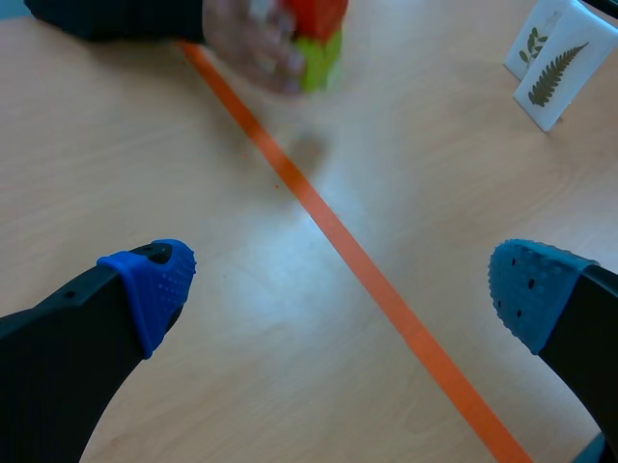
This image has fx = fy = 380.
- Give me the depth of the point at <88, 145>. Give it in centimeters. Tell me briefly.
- Maybe 34.7 cm.
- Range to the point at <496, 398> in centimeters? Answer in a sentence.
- The camera is 26.1 cm from the point at <496, 398>.
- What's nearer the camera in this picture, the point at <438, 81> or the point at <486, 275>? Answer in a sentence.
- That's the point at <486, 275>.
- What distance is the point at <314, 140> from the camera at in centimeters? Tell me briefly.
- Looks like 36.7 cm.
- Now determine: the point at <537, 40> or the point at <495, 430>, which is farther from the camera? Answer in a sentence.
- The point at <537, 40> is the more distant one.
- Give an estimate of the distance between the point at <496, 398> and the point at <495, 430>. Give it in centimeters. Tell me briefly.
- approx 2.1 cm
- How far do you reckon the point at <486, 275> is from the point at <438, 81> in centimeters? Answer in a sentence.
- They're about 23.6 cm apart.
